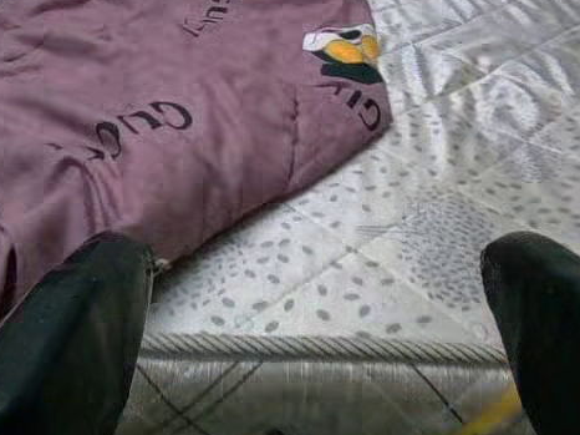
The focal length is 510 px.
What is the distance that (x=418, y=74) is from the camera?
50.6cm

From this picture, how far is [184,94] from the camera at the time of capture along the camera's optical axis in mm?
311

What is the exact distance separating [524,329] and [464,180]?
30.1 centimetres

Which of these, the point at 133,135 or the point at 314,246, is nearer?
the point at 133,135

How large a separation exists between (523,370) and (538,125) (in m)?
0.40

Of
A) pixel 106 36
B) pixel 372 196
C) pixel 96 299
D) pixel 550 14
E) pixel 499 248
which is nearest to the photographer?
pixel 96 299

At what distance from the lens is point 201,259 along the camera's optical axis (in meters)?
0.30

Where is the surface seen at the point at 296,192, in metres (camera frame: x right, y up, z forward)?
(0.005, 0.017, 0.355)

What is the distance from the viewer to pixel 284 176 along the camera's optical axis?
0.34 meters

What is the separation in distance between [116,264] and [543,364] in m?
0.07

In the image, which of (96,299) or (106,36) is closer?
(96,299)

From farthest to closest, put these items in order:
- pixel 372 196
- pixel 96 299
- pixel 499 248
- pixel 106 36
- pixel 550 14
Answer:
pixel 550 14 → pixel 106 36 → pixel 372 196 → pixel 499 248 → pixel 96 299

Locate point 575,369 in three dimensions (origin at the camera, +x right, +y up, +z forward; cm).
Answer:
(4.1, -2.2, 7.2)

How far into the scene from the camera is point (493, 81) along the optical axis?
1.621 ft

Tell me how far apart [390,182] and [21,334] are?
0.32m

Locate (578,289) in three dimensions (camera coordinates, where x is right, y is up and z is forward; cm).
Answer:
(4.1, -1.0, 7.2)

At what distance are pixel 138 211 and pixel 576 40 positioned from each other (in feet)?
1.79

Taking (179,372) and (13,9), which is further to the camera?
(13,9)

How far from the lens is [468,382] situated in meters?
0.25

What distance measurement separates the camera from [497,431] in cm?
25.0

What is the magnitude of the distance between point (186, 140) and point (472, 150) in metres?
0.23

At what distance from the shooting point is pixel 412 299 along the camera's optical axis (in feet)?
0.92

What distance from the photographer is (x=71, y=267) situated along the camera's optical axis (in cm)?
7.6
